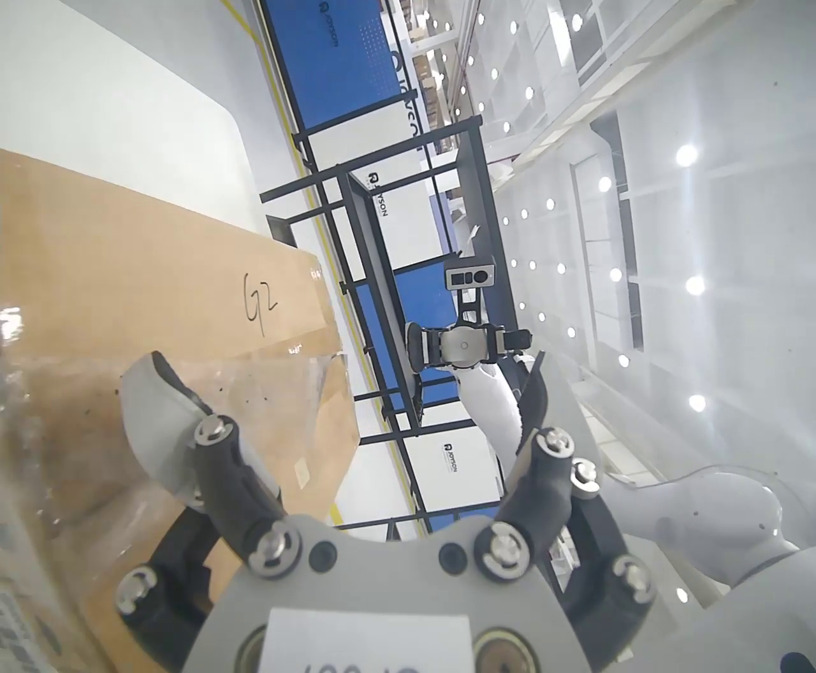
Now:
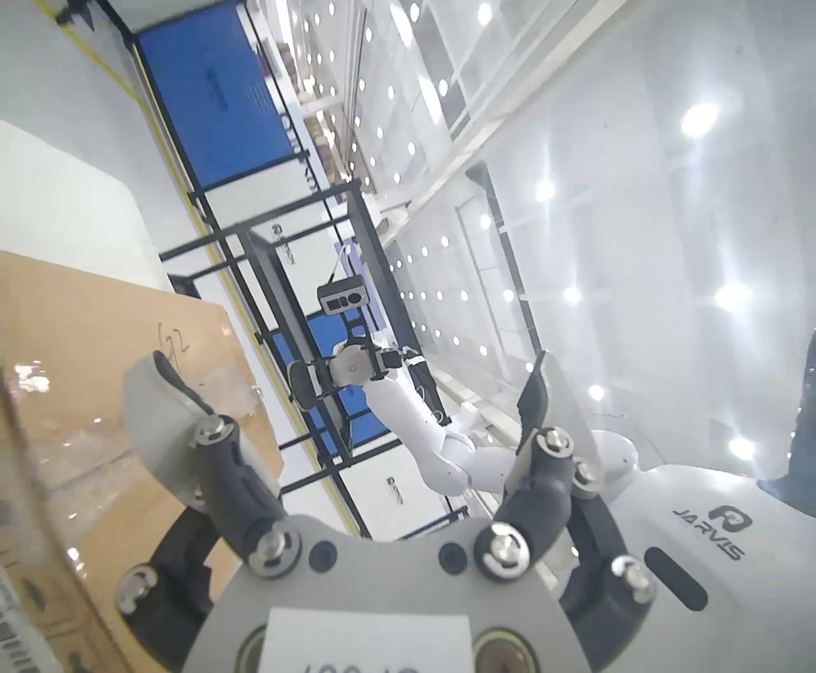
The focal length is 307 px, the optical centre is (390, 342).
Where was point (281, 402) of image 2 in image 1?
[357, 354]
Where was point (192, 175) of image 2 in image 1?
[297, 116]
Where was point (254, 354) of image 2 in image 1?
[338, 304]
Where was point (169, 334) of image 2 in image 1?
[256, 288]
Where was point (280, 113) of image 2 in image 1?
[392, 51]
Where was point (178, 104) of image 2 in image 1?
[289, 40]
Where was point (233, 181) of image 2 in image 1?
[337, 124]
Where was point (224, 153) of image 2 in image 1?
[329, 93]
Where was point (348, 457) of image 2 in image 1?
[417, 426]
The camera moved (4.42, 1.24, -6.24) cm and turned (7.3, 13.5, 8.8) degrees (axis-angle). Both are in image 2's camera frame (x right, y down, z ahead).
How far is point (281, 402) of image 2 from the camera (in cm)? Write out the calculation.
Match in image 1: (357, 354)
Lens distortion: small
Corrected for the turn = (357, 354) rotated by (-7.3, -13.5, -8.8) degrees = (285, 407)
Shift in y = 407 − 402 = 5 px, too small to triangulate
Depth by eye ≈ 303.8 cm
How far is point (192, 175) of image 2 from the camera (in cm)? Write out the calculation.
Match in image 1: (297, 116)
Lens distortion: too large to triangulate
Depth by eye ≈ 268.9 cm
